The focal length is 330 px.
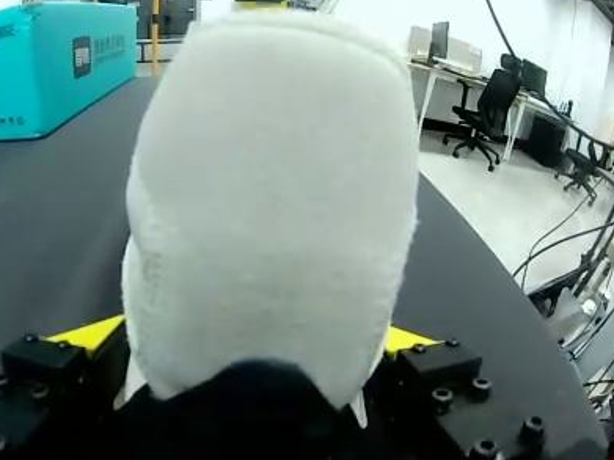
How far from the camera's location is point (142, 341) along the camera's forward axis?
0.060m

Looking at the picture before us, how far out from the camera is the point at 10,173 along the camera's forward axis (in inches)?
7.89

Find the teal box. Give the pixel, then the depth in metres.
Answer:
(29, 66), 0.216 metres

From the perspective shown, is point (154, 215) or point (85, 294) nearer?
point (154, 215)

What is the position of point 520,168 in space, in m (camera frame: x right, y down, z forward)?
(2.422, -0.605, 3.084)

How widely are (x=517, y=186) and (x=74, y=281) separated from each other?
3234 mm

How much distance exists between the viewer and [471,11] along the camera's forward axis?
2.776m

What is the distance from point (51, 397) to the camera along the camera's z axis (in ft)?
0.157

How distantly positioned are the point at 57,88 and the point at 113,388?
1.219ft

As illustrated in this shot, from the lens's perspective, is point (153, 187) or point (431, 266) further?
point (431, 266)

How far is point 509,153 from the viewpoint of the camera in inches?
120.95

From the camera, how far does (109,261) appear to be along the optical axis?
15.2 centimetres

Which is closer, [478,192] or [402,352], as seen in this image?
[402,352]

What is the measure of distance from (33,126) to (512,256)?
2.055 m

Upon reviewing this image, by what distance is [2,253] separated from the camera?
13.1cm

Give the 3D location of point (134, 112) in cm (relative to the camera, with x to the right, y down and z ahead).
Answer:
(-21.9, -15.4, 36.7)

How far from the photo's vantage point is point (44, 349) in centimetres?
5.9

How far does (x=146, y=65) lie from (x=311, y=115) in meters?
3.300
